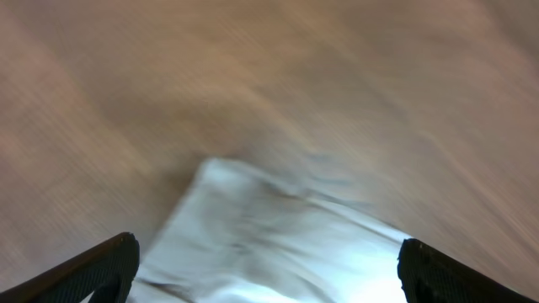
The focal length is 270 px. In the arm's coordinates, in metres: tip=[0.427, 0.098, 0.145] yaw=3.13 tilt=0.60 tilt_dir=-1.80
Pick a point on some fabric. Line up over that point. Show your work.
Fabric: pixel (263, 241)
Where the gripper would land: (243, 211)
Gap right in the image ≈ 0.018 m
Gap up in the image ≈ -0.026 m
Image right, in the arm's axes = (cos(yaw), sin(yaw)) = (cos(3.13), sin(3.13)) = (-1.000, 0.012)
Image up, in the arm's axes = (-sin(yaw), cos(yaw)) = (-0.012, -1.000)
Move = gap right × image right + gap up × image up = 0.018 × (-1.000, 0.012) + (-0.026) × (-0.012, -1.000) = (-0.018, 0.026) m
New position = tip + move = (0.427, 0.098) + (-0.018, 0.026) = (0.409, 0.124) m
Length of the move = √((-0.018)² + 0.026²) = 0.032 m
Already lined up (within 0.02 m)? 0.032 ≥ 0.02, so no
